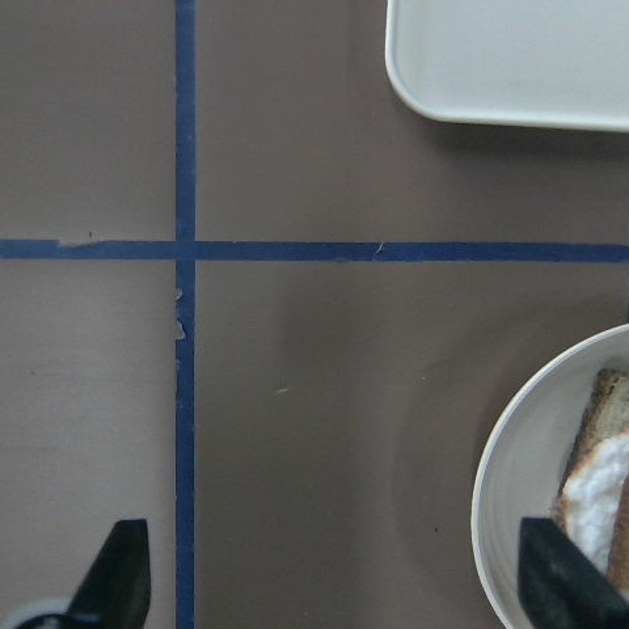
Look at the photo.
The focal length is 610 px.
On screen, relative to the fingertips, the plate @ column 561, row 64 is higher.
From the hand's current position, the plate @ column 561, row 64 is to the right.
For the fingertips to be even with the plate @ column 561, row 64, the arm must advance 16.5 centimeters.
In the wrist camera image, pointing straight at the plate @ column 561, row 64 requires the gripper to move up.
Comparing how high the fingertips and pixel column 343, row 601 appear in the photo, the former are higher.
